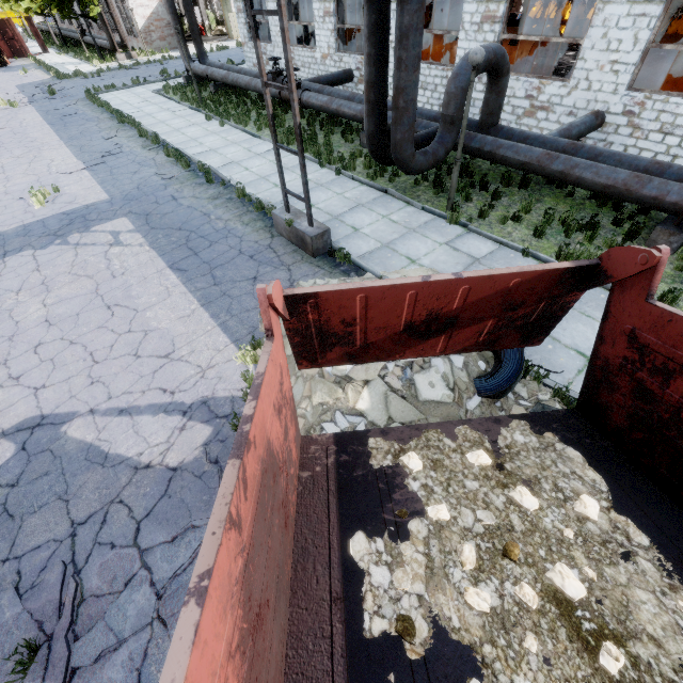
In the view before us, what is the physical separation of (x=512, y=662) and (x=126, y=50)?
166ft

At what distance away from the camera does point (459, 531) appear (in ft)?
8.35

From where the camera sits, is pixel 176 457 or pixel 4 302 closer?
pixel 176 457

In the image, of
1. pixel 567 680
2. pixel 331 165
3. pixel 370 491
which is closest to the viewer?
pixel 567 680

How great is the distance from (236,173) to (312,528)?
12.6 metres

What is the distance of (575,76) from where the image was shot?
1069 cm

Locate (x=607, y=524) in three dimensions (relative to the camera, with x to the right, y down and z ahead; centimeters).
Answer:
(195, 134, 250)

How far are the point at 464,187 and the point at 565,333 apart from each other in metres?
5.37

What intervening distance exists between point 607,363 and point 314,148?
40.6 ft

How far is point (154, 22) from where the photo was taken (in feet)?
108

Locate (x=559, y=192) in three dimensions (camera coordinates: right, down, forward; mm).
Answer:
(6281, -4284, 9828)

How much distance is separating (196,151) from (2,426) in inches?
486

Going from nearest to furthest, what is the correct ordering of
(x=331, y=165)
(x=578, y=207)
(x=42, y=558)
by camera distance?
(x=42, y=558)
(x=578, y=207)
(x=331, y=165)

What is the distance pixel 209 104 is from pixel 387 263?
56.8ft

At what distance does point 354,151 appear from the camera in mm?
12305

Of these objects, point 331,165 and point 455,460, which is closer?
point 455,460

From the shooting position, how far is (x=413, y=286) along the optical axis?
10.2ft

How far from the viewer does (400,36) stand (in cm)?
695

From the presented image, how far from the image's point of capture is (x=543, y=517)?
2.59 m

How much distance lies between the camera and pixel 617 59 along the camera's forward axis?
9.80m

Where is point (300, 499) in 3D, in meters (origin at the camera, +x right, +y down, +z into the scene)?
(-0.35, 1.37, 2.94)

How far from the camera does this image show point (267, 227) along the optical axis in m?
9.46

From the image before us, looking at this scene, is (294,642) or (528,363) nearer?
(294,642)
